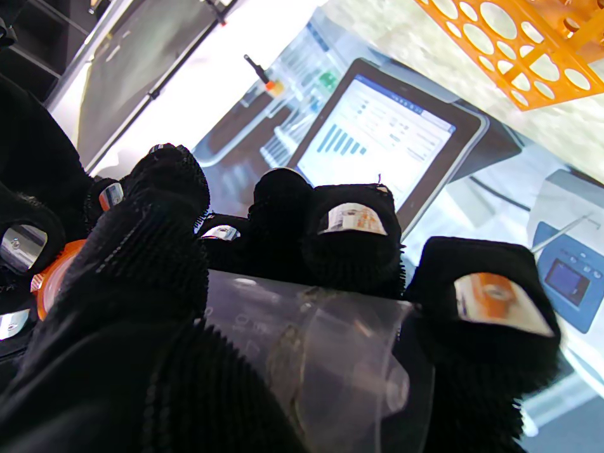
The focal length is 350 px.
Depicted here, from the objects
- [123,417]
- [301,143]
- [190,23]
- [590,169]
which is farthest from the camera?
[190,23]

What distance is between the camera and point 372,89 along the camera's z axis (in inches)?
34.08

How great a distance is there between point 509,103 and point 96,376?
539 millimetres

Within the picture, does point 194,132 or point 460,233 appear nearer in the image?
point 460,233

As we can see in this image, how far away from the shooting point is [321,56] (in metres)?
1.01

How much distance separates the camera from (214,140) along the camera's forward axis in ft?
3.68

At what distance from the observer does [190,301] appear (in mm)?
71

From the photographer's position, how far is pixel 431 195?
686 mm

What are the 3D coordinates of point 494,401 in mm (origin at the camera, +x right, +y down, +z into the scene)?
(38, 35, 73)

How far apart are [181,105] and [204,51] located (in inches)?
9.89

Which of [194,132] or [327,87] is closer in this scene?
[327,87]

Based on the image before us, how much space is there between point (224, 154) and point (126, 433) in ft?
3.49

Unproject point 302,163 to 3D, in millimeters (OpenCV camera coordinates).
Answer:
(-2, -162, 888)

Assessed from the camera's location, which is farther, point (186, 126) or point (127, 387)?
point (186, 126)

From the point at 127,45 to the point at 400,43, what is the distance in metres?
1.95

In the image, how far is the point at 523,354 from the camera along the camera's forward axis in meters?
0.07

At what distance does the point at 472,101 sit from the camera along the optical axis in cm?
56.7

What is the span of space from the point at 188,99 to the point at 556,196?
1.21 metres

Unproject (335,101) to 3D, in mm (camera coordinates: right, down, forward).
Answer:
(84, -327, 914)

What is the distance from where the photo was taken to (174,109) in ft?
4.42

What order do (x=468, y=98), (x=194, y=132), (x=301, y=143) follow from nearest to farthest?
(x=468, y=98) < (x=301, y=143) < (x=194, y=132)

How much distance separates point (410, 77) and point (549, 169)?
0.37m

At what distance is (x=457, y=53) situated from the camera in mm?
472
